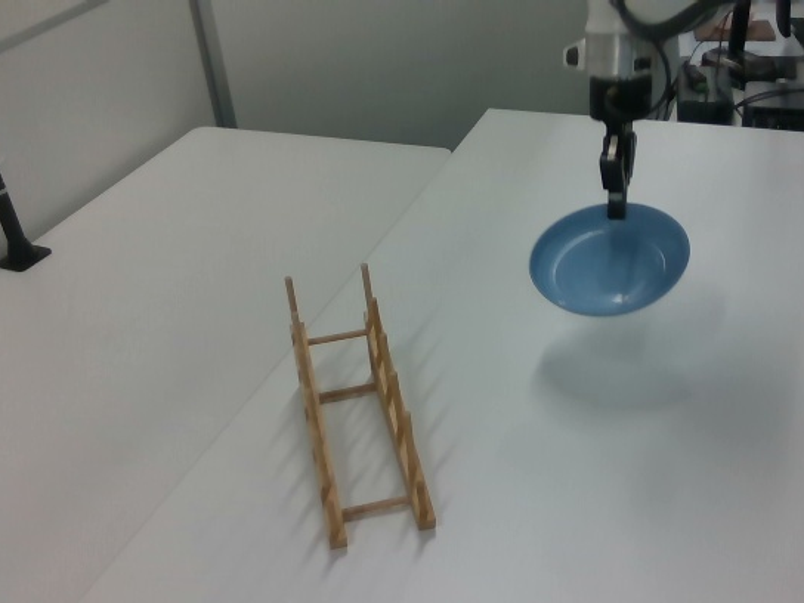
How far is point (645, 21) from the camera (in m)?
0.945
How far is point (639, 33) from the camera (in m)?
0.969
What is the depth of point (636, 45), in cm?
105.8
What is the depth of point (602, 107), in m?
1.107
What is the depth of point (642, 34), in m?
0.967
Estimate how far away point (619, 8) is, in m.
0.966
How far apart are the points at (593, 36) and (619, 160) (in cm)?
14.9
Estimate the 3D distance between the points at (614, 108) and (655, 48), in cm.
8.3
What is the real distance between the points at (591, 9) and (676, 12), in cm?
16.7
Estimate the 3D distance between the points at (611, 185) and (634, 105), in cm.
10.3
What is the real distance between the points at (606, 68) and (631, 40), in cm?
4.2
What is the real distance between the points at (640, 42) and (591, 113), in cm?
10.5
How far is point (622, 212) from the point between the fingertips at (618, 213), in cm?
1.3
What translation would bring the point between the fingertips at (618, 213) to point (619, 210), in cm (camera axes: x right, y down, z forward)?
-0.2, -0.1, -1.9
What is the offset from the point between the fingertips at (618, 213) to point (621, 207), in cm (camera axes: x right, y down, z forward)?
0.0, -0.5, -1.9
